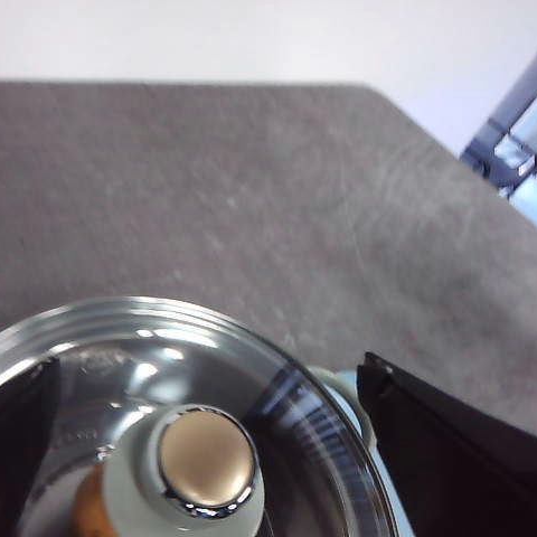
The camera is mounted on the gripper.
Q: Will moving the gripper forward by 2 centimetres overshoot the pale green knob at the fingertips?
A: No.
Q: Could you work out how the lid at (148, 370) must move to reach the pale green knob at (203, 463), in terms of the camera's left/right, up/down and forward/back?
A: Right: 3.8 centimetres, then down: 1.1 centimetres, then back: 12.9 centimetres.
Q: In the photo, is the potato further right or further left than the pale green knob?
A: Left.
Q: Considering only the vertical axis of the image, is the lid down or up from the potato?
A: Up.
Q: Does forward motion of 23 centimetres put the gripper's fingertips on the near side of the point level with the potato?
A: No.
